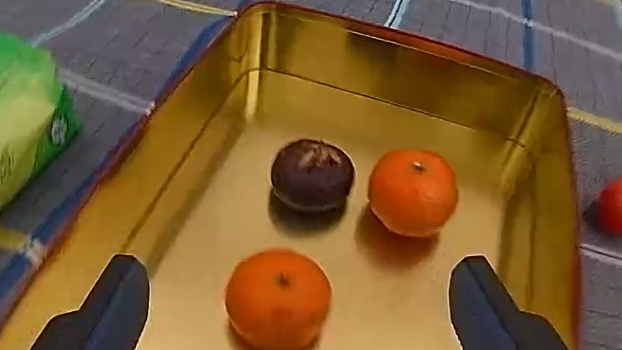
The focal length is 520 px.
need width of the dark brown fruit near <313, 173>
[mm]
37 millimeters
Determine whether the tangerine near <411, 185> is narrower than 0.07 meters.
Yep
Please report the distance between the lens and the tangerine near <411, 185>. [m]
0.214 meters
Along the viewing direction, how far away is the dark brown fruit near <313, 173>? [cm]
22.9 centimeters
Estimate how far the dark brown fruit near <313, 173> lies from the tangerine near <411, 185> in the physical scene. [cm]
4.4 centimeters
